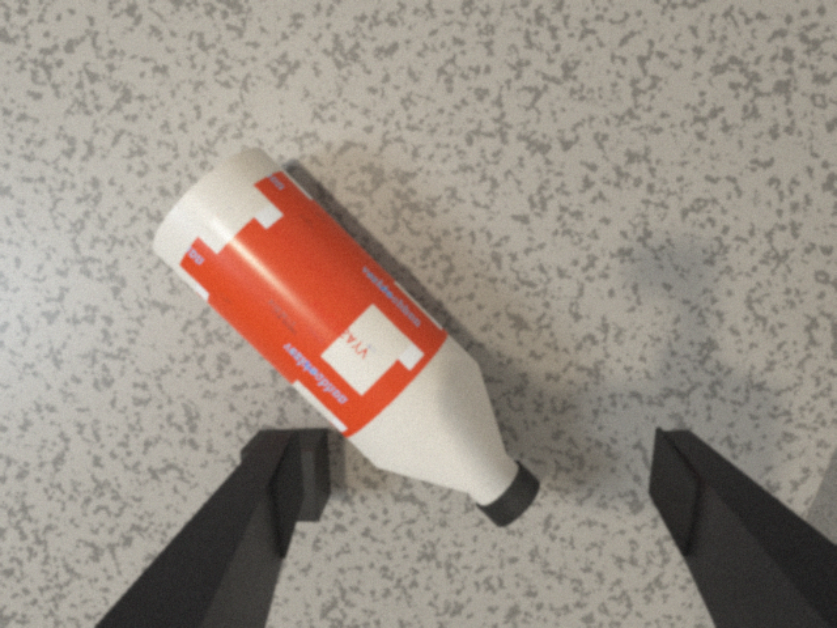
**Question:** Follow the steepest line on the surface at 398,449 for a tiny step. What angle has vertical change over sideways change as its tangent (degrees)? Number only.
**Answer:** 23

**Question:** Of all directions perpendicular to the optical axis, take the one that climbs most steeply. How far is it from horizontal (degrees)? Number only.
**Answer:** 7

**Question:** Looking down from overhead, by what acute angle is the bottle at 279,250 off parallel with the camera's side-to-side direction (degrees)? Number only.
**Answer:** 45

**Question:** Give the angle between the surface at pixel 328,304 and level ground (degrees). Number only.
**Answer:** 19

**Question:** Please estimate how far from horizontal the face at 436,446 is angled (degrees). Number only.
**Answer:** 28

